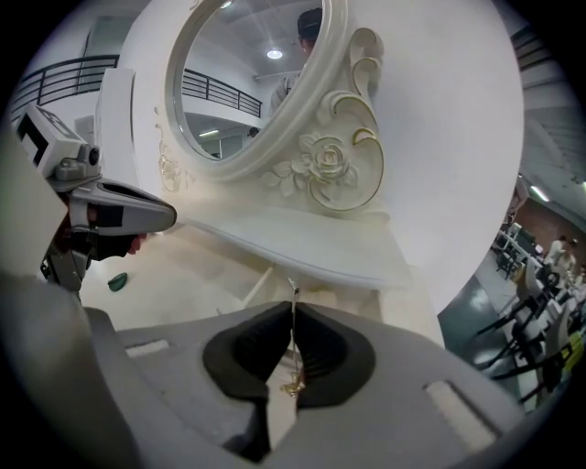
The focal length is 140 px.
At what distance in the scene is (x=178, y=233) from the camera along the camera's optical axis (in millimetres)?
350

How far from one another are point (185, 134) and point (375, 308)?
0.576m

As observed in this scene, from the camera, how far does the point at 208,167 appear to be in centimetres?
27.2

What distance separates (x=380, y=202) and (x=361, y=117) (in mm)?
131

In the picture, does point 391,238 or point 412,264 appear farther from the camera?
point 412,264

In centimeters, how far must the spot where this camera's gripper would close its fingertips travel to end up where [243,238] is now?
10.5

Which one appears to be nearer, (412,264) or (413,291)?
(413,291)

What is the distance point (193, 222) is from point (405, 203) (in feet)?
1.201

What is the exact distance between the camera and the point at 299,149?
8.05 inches

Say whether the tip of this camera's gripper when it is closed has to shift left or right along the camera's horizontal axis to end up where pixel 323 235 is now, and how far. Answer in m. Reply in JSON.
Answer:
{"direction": "right", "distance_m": 0.050}

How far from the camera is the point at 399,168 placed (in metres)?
0.164

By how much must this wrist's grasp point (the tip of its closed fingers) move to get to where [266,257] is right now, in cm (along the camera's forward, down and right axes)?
(5.2, -2.6, -2.4)

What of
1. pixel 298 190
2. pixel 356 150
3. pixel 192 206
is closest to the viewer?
pixel 356 150

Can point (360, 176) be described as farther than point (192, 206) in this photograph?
No

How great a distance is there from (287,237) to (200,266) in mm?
201

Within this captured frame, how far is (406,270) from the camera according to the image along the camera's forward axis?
0.420 feet

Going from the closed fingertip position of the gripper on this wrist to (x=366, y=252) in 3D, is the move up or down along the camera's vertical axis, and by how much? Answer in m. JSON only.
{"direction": "up", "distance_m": 0.031}

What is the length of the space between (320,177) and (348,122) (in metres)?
0.092

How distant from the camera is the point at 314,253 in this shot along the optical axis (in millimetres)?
156

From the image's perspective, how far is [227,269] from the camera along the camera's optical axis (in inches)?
9.67

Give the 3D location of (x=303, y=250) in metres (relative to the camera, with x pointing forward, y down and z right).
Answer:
(0.160, 0.019, 0.012)

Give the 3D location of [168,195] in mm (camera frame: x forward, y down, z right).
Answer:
(398, -145, -464)

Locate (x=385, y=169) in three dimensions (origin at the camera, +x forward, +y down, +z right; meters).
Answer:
(0.172, -0.096, 0.137)

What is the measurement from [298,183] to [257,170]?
8.2 cm

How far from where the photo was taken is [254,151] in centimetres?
21.8

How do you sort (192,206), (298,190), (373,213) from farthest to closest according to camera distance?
(192,206) → (298,190) → (373,213)

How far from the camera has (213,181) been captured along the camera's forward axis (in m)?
0.290
